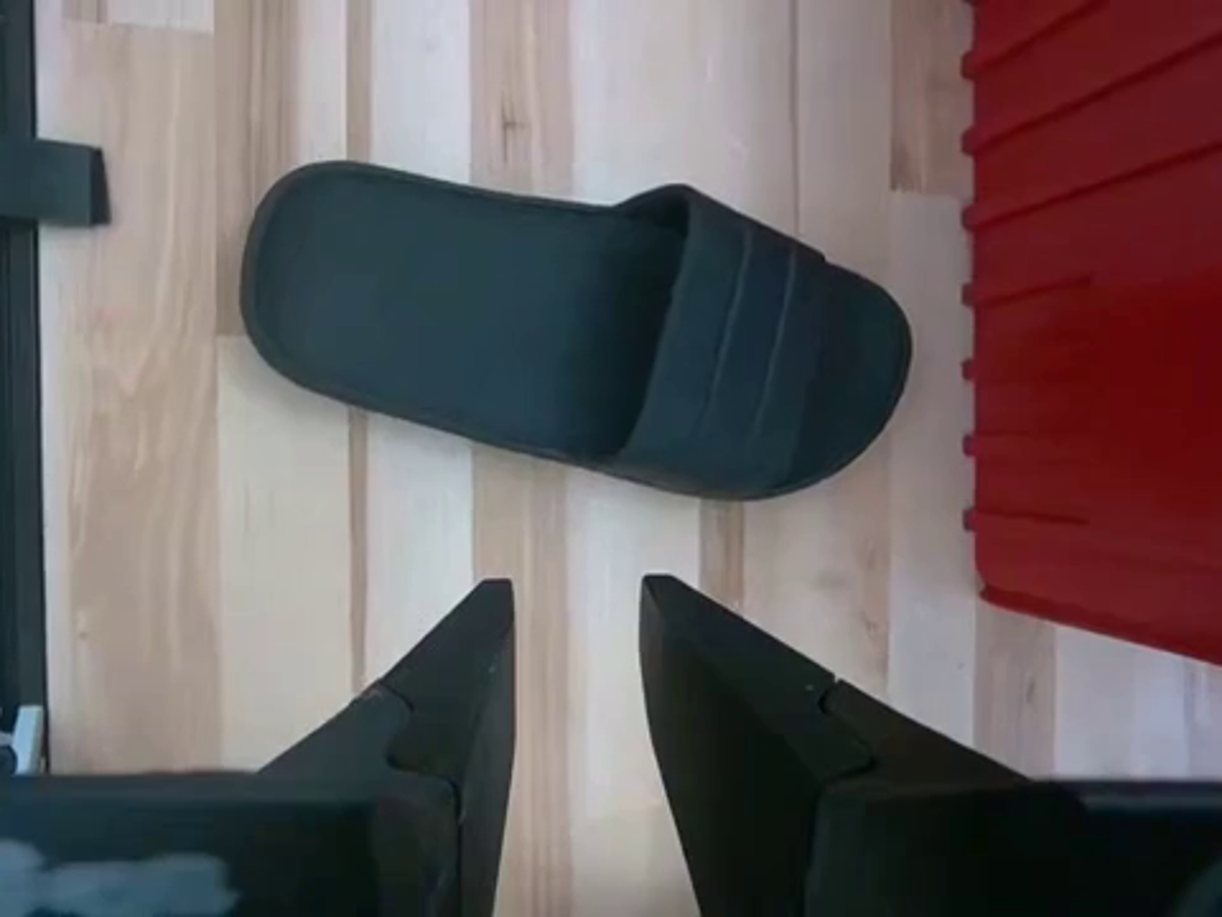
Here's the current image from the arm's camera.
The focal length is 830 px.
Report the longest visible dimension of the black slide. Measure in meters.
0.238 m
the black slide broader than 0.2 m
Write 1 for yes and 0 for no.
0
